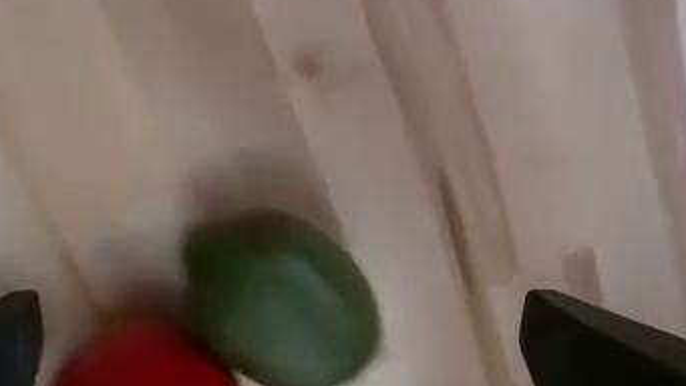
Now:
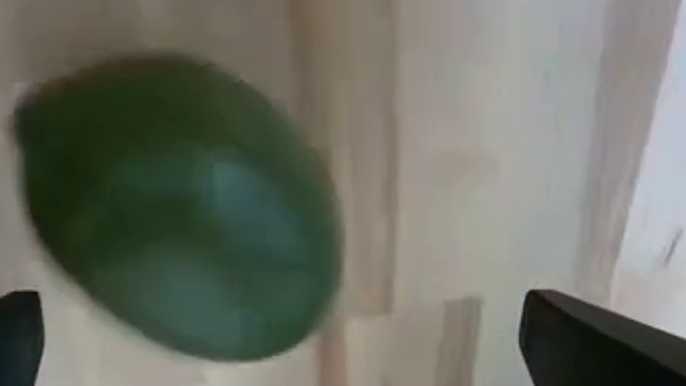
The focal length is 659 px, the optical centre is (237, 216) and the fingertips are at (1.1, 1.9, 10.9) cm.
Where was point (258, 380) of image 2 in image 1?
[430, 350]
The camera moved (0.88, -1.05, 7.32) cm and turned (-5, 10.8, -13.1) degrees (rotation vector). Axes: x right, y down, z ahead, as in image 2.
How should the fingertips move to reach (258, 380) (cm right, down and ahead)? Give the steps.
Same point in image 1: (430, 350)
Lens distortion: small
Corrected for the turn = (430, 350) rotated by (5, -10.8, 13.1) degrees = (273, 312)
Disparity in y = 312 - 380 = -68 px
Pixels from centre = 312 - 216 = 96 px
Depth = (focal length * move down - pixels from centre * move ahead) / disparity = (659 * (-1.05) - 96 * 7.32) / (-68) = (-691.95 - 702.72) / (-68) = -1394.67 / (-68) = 20.5 cm
Right of the camera = (x - centre x) * depth / focal length = (258 - 237) * 20.5 / 659 = 0.7 cm
Down from the camera = (y - centre y) * depth / focal length = (380 - 216) * 20.5 / 659 = 5.1 cm
Offset = (right, down, depth) - fingertips = (0.7, 5.1, 20.5) - (1.1, 1.9, 10.9) = (-0.4, 3.2, 9.6) cm
Between the fingers? no
